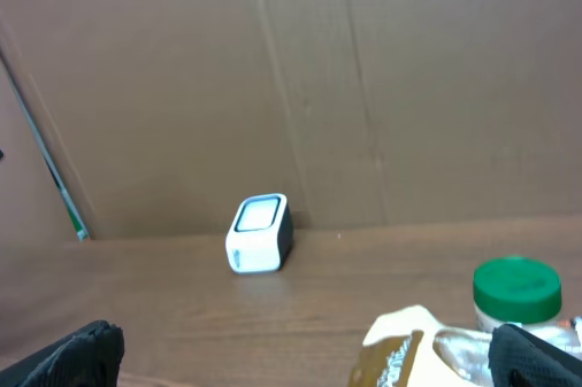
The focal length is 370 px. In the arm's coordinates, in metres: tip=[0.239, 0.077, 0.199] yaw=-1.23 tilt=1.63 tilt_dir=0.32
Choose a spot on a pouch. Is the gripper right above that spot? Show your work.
Pouch: pixel (410, 362)
Spot straight below the gripper: below the picture
Error right in the picture ≈ 0.037 m
Error up in the picture ≈ 0.128 m
Picture right, in the arm's axes = (cos(yaw), sin(yaw)) = (cos(-1.23), sin(-1.23)) = (0.334, -0.942)
Picture up, in the arm's axes = (-sin(yaw), cos(yaw)) = (0.942, 0.334)
Move = error right × picture right + error up × picture up = 0.037 × (0.334, -0.942) + 0.128 × (0.942, 0.334) = (0.133, 0.008) m
Goal = tip + move = (0.239, 0.077) + (0.133, 0.008) = (0.372, 0.085) m
Distance to move = √(0.133² + 0.008²) = 0.133 m
Lined up (within 0.02 m)? 0.133 ≥ 0.02, so no
